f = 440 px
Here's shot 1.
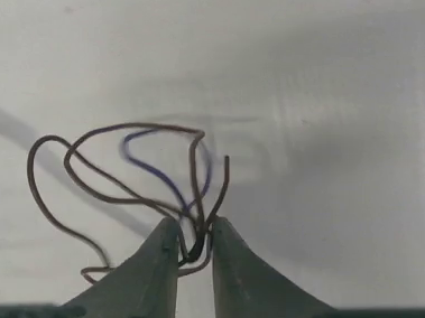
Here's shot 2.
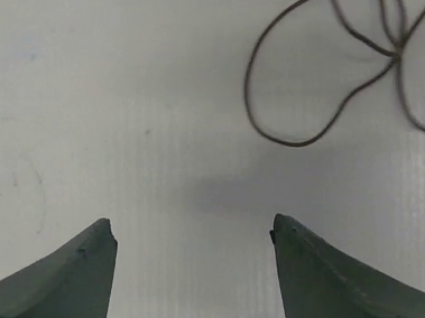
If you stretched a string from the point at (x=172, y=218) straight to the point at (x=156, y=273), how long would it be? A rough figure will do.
3 centimeters.

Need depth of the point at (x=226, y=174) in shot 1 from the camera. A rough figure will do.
19 centimeters.

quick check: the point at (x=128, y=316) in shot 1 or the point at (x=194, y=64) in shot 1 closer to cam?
The point at (x=128, y=316) in shot 1.

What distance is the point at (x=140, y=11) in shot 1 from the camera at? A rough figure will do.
20 centimeters.

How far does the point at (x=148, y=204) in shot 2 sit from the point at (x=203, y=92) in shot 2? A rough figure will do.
6 centimeters.

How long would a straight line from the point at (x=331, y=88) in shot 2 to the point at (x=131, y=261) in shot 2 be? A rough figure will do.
13 centimeters.

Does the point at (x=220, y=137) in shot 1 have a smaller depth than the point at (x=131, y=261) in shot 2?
Yes.

